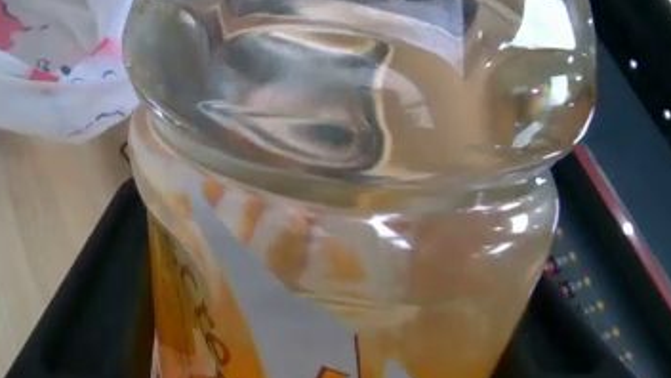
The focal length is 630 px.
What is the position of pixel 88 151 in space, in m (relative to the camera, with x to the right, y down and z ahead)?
(-0.180, -0.027, 0.436)

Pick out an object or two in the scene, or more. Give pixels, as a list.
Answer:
- orange-label bottle [359,157]

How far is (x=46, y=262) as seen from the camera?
315 mm

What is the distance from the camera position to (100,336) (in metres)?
0.08

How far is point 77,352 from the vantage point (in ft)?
0.25

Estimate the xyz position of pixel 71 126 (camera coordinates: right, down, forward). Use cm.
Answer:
(-13.8, -3.3, 31.1)

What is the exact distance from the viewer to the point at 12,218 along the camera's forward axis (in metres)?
0.30

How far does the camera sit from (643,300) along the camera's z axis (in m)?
1.94

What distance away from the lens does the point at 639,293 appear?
76.97 inches

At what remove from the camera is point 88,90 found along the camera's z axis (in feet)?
1.01

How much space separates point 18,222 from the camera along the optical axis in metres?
0.30
